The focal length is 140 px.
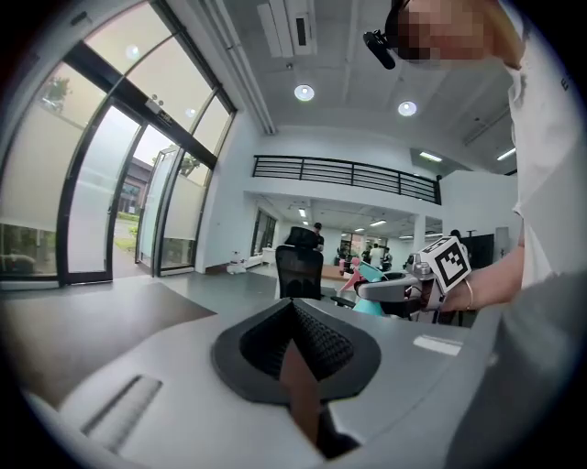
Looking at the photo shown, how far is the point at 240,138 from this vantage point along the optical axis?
3.104 m

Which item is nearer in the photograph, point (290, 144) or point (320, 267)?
point (320, 267)

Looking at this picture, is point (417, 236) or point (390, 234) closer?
point (417, 236)

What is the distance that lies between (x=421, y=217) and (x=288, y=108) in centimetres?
524.6

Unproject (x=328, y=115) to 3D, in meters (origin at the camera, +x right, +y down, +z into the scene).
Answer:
(1.114, -3.665, 3.541)

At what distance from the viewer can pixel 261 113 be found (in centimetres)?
324.9

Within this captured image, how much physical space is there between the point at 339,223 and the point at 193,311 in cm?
543.0

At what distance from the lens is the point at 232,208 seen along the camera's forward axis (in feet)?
11.262

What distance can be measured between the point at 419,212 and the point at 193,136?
583.9 cm

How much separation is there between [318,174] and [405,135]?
11.105ft

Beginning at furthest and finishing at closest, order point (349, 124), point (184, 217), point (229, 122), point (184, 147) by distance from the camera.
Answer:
point (349, 124) > point (229, 122) > point (184, 217) > point (184, 147)

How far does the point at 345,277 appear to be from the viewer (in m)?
1.456

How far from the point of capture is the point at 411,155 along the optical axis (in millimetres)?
3387

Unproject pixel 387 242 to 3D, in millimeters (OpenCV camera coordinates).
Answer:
(3710, 393, 4869)

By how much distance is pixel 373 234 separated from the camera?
5.152 m

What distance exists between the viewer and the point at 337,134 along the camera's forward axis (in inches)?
147.12

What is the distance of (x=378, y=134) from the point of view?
137.28 inches
